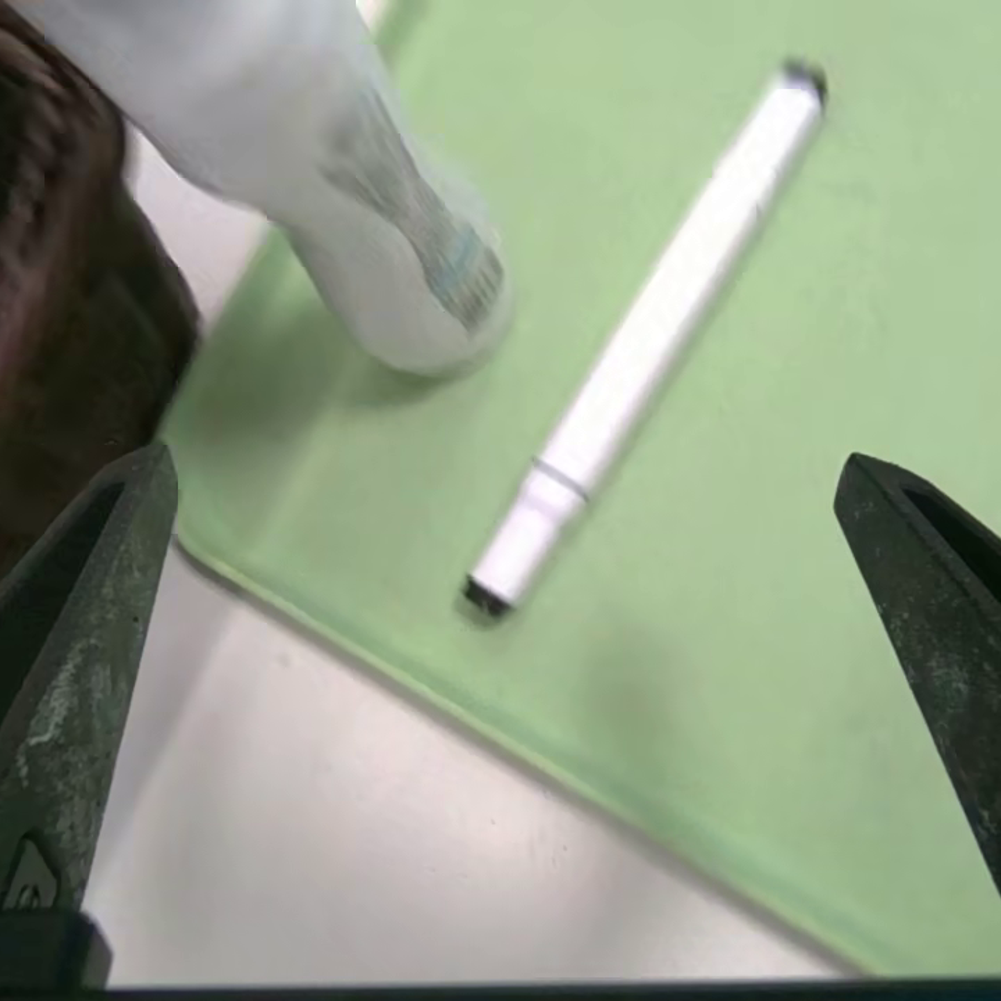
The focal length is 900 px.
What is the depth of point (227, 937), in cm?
23.4
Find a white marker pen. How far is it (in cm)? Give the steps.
Position in the image: (633, 366)
Opposite edges: (483, 608), (816, 69)
Size in the image = sqrt((816 - 483)**2 + (608 - 69)**2) = 634 px
True size ~ 15.1 cm
Depth = focal length * true size / size in the image = 900 * 15.1 / 634 = 21.4 cm
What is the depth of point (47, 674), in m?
0.08
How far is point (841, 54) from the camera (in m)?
0.22
